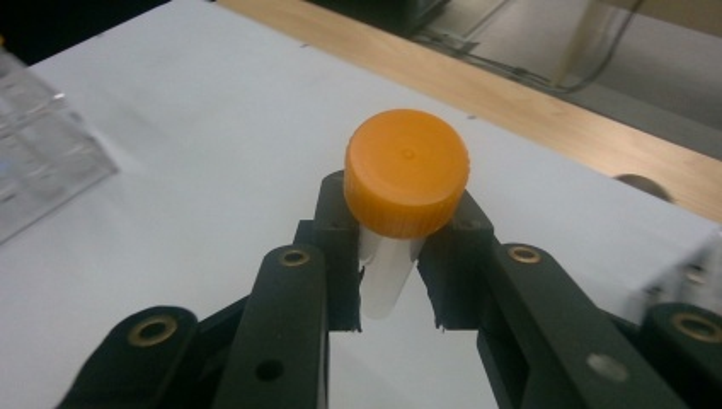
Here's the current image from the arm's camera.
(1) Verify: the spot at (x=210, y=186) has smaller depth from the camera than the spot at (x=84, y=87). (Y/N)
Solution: Y
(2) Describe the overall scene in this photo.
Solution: A black robotic gripper holds a small tube with an orange screw cap over a white surface. A clear plastic rack-like object sits at the left edge, and a strip of light wood runs along the far side of the surface. Beyond it, a dark cable is visible in the blurry background.
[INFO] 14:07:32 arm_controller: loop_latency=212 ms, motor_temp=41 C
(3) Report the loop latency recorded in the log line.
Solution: The loop latency recorded is 212 ms.
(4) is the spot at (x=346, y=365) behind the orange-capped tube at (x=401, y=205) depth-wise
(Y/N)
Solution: Y
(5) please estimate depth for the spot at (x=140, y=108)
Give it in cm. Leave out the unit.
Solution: 34.0
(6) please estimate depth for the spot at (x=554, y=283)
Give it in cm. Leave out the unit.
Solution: 6.5
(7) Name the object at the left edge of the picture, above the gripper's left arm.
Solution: A clear plastic rack-like object
